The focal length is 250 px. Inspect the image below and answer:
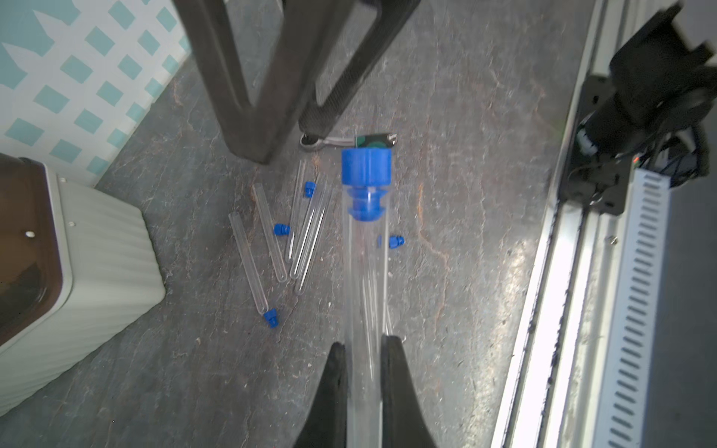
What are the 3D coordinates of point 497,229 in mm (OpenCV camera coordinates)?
(177, 14, 328)

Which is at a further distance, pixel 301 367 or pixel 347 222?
pixel 301 367

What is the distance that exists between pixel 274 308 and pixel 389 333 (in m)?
0.156

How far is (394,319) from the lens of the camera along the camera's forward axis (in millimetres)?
313

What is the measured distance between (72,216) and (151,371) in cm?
20.8

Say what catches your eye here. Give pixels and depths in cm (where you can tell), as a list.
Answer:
- clear test tube (364, 287)
- blue stopper (367, 174): 7.4 cm

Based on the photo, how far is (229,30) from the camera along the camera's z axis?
67 millimetres

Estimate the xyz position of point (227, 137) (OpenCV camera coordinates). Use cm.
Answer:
(-4.0, -2.3, 7.5)

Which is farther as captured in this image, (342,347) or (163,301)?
(163,301)

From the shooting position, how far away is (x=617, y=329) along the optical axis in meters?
0.277

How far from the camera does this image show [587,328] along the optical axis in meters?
0.282

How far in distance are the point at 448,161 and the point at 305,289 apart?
0.265 metres

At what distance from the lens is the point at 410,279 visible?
1.064 ft

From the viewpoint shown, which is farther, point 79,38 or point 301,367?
point 79,38

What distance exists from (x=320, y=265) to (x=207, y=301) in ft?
0.558

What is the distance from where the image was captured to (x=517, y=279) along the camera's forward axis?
0.307 meters

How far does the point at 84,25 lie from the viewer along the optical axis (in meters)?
0.408

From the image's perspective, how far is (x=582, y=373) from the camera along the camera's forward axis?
10.66 inches
